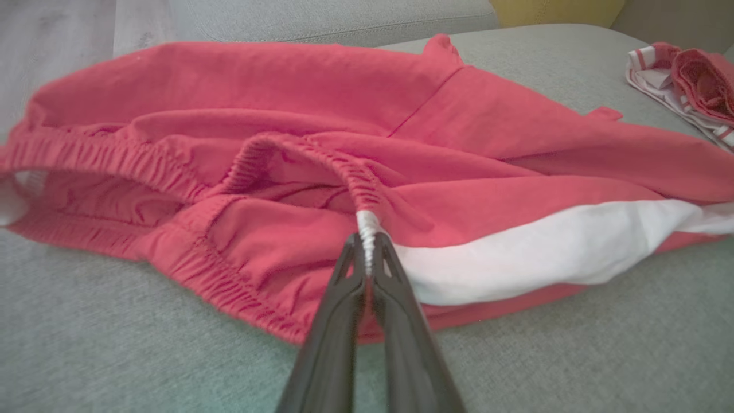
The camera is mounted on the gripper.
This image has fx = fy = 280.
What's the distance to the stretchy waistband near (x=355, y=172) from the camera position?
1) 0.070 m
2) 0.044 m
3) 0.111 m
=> 3) 0.111 m
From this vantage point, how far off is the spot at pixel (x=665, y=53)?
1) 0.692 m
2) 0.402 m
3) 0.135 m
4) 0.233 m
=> 4) 0.233 m
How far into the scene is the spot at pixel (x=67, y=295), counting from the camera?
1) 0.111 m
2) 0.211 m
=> 1) 0.111 m
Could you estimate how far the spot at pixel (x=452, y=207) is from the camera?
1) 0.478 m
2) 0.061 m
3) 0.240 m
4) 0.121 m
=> 4) 0.121 m
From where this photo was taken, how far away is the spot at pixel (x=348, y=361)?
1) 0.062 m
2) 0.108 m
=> 1) 0.062 m
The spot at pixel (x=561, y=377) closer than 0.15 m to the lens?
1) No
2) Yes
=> 2) Yes
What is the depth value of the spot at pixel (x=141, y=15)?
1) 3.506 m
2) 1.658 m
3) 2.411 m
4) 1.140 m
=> 4) 1.140 m
